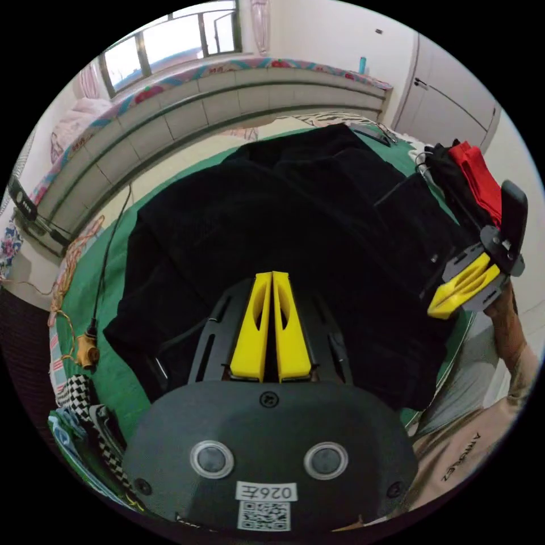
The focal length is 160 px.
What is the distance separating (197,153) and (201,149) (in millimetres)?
32

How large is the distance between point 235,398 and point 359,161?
0.579 meters

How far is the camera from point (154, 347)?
21.6cm

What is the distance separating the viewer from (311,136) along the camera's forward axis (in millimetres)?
385

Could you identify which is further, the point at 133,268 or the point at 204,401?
the point at 133,268

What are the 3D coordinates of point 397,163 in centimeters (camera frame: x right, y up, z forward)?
(49.0, 45.5, 42.1)

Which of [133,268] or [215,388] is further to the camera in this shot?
[133,268]

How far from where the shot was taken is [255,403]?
4.5 cm

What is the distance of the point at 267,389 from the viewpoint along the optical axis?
0.050 m

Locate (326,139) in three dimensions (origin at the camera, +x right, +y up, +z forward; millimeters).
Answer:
(170, 450, 389)

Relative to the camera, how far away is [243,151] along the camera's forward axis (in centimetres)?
31.9

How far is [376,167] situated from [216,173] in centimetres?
46.1

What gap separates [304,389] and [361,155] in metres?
0.609

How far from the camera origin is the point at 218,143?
477 millimetres

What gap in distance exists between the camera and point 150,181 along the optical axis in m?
0.422

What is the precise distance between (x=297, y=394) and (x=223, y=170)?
0.375 metres

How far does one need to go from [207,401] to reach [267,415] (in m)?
0.022

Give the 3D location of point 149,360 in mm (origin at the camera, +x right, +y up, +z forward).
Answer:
(-228, -150, 214)

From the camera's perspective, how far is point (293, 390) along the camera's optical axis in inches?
1.93

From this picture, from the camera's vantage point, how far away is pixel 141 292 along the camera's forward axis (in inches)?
8.89
